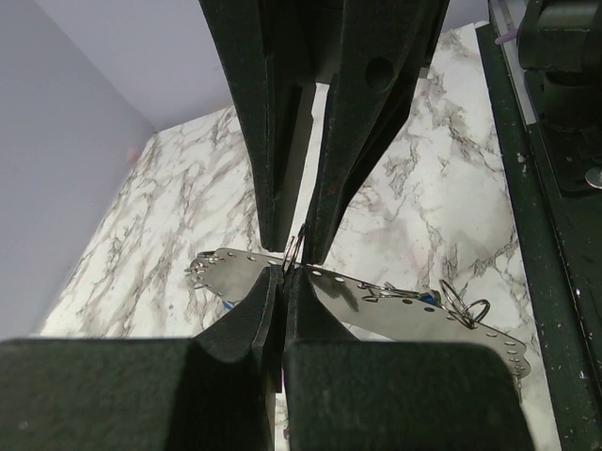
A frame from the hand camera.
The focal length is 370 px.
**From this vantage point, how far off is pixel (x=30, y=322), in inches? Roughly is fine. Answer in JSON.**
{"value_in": 24}

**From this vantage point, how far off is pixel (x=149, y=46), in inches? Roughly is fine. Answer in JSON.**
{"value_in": 28}

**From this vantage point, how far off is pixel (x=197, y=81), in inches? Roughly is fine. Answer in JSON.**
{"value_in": 31}

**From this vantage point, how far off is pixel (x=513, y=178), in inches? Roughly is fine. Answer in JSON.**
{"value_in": 15}

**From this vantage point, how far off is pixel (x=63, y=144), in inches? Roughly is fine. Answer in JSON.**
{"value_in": 27}

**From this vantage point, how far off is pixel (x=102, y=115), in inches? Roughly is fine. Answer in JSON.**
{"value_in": 31}

